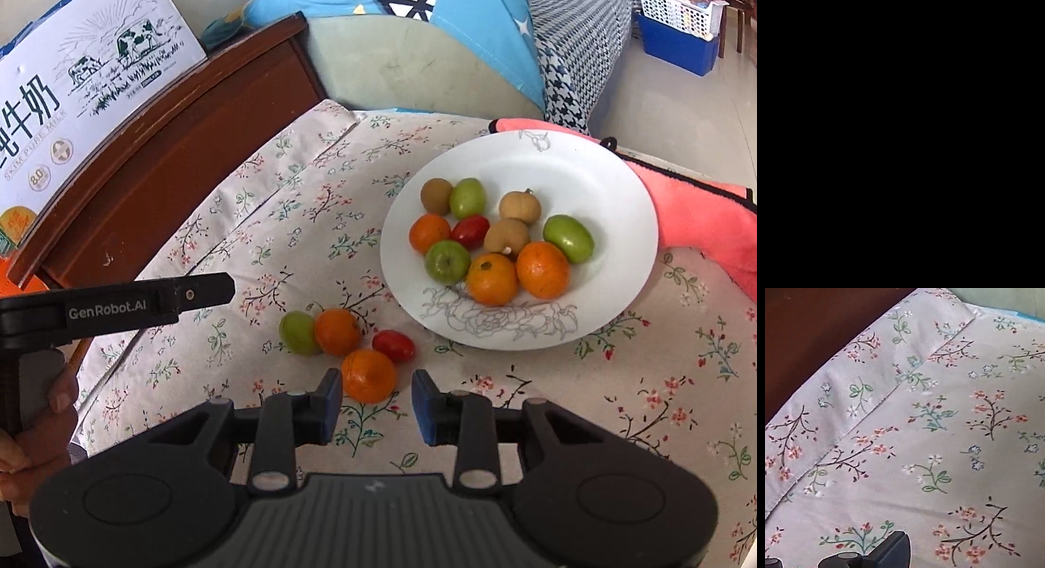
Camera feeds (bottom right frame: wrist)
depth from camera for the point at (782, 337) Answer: 28.4cm
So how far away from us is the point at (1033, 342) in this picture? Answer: 39.5cm
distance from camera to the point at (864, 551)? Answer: 23.6cm
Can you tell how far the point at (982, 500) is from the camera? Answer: 25.2cm
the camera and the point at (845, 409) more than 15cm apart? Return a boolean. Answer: true
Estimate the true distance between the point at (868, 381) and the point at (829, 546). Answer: 15.7cm
